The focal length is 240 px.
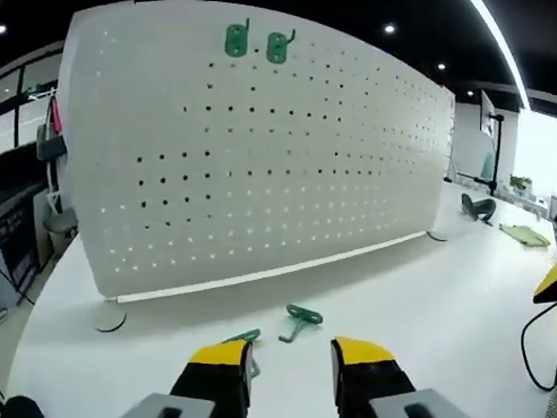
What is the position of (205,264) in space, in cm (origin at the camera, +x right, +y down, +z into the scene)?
(-9.6, 7.1, 29.6)

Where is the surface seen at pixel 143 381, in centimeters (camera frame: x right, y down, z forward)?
(-13.0, 15.6, 15.3)

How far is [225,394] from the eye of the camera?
0.06m

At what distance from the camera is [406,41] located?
271.2 cm

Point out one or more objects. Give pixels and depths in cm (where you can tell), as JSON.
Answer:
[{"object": "black cable", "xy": [523, 351]}, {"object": "white table", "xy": [428, 303], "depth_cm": 27.7}, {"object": "white pegboard mounting plate", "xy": [258, 144], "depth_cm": 28.1}]

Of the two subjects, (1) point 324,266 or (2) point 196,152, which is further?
(1) point 324,266

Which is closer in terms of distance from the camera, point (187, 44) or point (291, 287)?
point (187, 44)

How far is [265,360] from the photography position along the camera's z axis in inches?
7.86

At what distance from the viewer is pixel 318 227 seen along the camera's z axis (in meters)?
0.36

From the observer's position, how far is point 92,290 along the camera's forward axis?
0.26 meters

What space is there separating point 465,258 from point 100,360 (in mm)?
655

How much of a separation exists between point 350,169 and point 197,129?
22.9 cm

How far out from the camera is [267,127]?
0.28m

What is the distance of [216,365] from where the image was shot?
0.07 m

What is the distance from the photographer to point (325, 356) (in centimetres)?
20.6

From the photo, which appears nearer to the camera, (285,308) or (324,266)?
(285,308)

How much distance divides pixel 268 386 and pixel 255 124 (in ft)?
0.91

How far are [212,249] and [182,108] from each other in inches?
6.91
